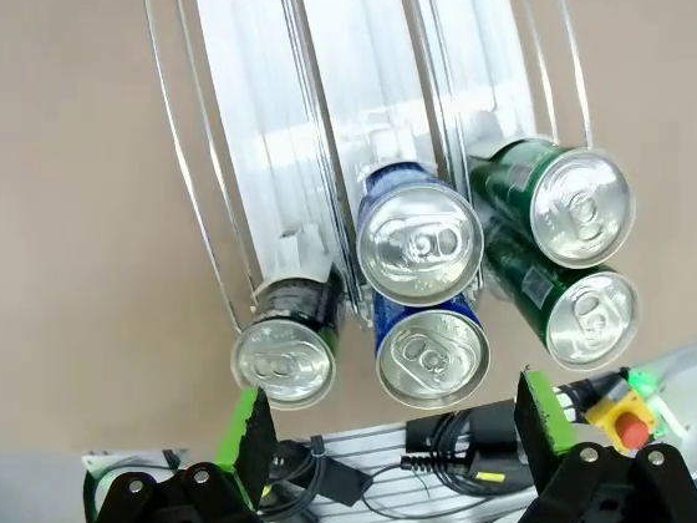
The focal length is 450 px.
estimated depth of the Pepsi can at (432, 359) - 8 inches
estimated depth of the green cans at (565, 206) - 7 inches
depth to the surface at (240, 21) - 11 inches
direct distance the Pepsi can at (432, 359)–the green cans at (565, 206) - 3 inches
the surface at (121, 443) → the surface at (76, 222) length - 9 inches
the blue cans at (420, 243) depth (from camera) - 7 inches
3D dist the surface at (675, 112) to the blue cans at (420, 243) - 11 inches
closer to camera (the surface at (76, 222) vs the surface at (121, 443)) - The surface at (76, 222)
